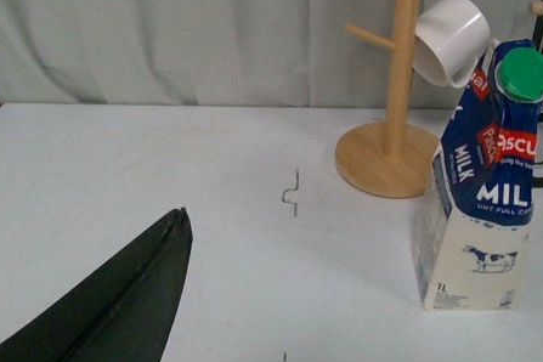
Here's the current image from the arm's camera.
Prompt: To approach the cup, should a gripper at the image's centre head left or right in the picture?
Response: Right

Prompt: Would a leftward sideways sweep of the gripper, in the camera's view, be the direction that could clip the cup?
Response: No

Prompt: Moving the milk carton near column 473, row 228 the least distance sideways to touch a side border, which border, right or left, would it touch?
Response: Right

